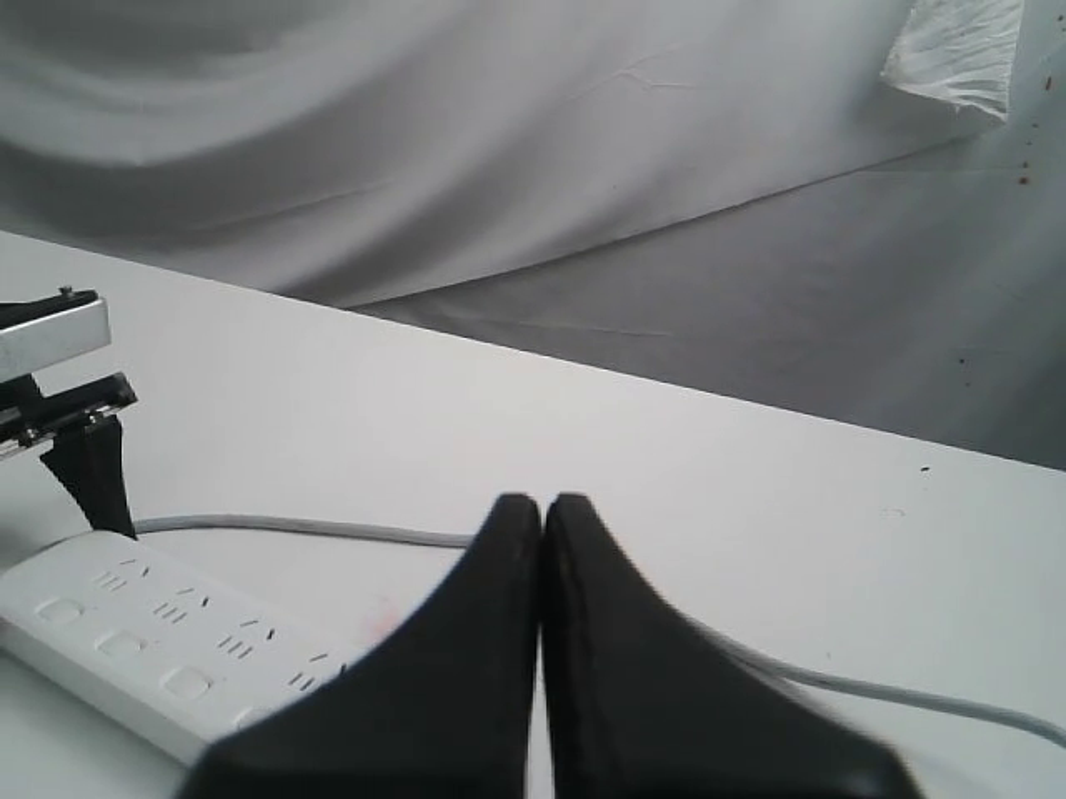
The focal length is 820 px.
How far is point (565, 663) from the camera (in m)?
0.081
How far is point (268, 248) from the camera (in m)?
1.409
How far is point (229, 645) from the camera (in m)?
0.363
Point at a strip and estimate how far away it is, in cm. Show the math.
Location: (150, 641)
Opposite edges: (127, 728), (201, 575)
Size in pixels = sqrt((201 - 127)**2 + (728 - 575)**2) = 170 px
Physical size ~ 7.7 cm
Distance from the camera = focal length * physical size / size in pixels = 820 * 7.7 / 170 = 37.1 cm
